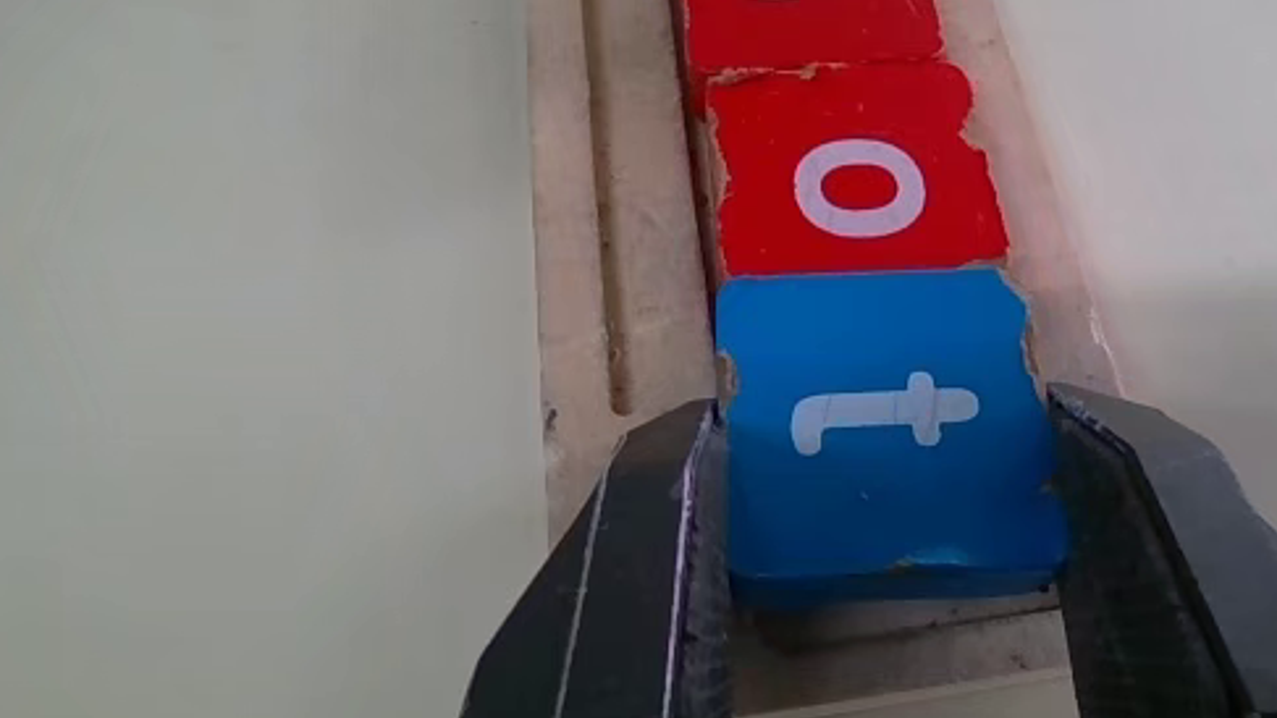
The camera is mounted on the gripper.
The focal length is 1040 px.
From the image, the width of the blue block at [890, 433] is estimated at 0.029 m.
